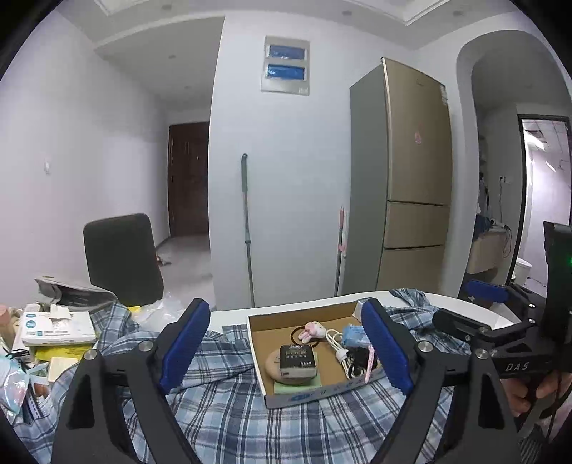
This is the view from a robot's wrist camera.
how far is it the point at (326, 422) to the cardboard box at (304, 394)
I need it in feet. Just the number.
Answer: 0.2
What distance is there between the point at (302, 129) and the point at (222, 220) in feet? Just the number.
Answer: 2.6
Quick one: depth of the point at (233, 78) in feet? Just the number.
Answer: 3.7
Please identify which of the point at (336, 402) and the point at (302, 129) is nearest the camera.
Answer: point at (336, 402)
Which sits in front relative to the camera, the point at (326, 422) or the point at (183, 201)?
Answer: point at (326, 422)
